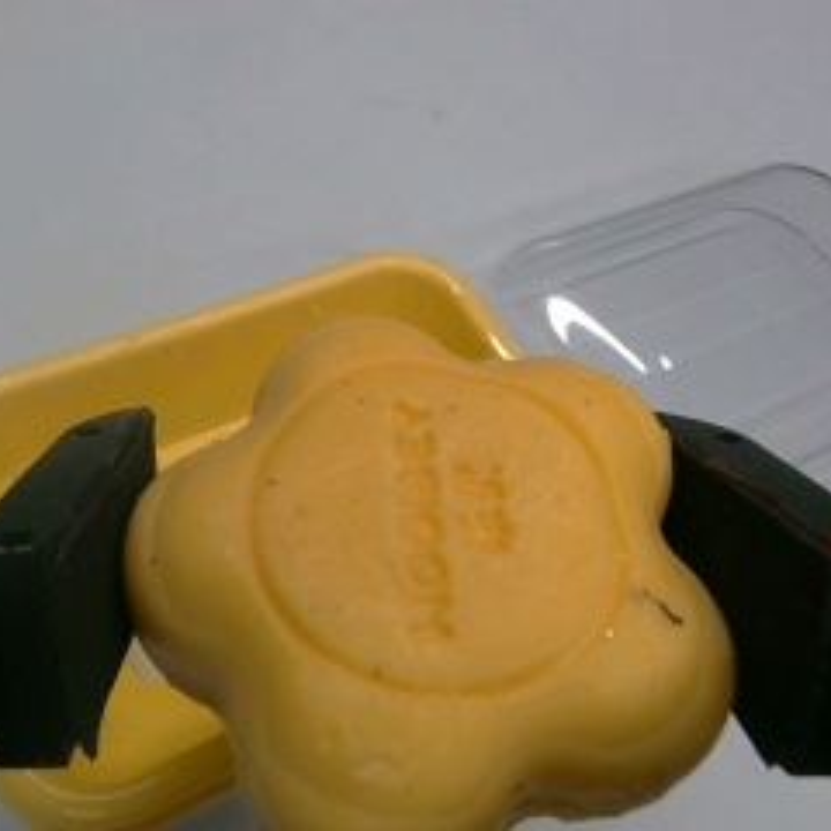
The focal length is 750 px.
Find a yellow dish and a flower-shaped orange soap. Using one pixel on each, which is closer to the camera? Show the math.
Yellow dish: pixel (181, 368), depth ≈ 17.0 cm
Flower-shaped orange soap: pixel (417, 597), depth ≈ 6.5 cm
Comparison: 6.5 < 17.0
Closer: flower-shaped orange soap
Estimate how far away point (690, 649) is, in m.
0.07
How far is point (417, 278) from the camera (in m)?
0.18
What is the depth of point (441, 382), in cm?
7.6
